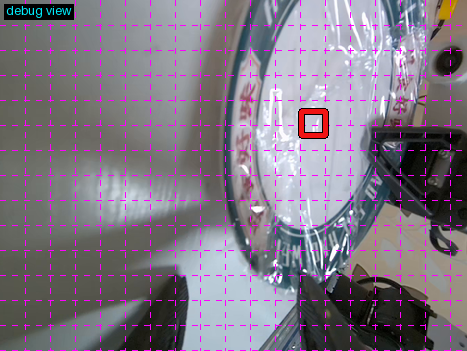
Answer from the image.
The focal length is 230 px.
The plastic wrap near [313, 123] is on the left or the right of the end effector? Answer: right
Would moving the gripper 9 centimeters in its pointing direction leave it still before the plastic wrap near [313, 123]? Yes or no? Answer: no
